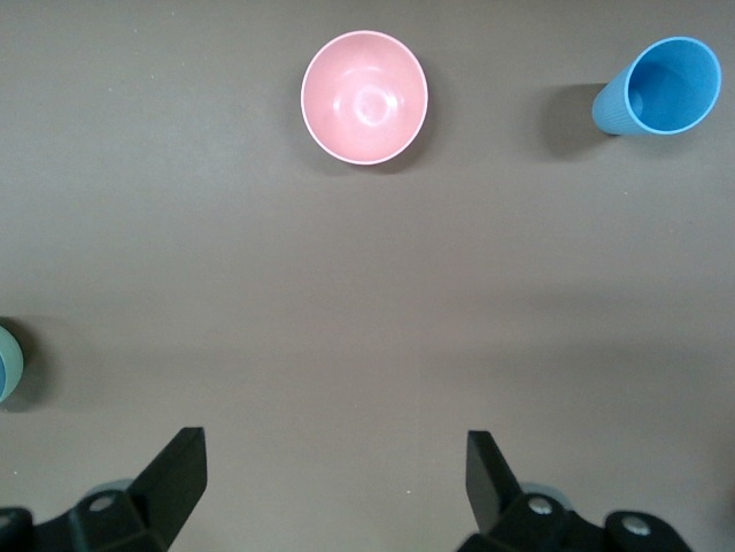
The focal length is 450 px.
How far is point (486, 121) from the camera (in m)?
0.515
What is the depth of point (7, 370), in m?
0.565
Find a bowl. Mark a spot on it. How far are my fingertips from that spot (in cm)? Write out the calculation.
Where the fingertips would meet: at (341, 439), depth: about 16.4 cm
Bowl: at (363, 86), depth: about 50.6 cm
Forward = object depth - fingertip depth = 50.6 - 16.4 = 34.2 cm
Right of the fingertips: about 0.3 cm
Down from the fingertips: about -27.8 cm
Distance = sqrt(forward^2 + right^2 + down^2) = sqrt(34.2^2 + 0.3^2 + (-27.8)^2) = 44.1 cm
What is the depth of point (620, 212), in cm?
52.1
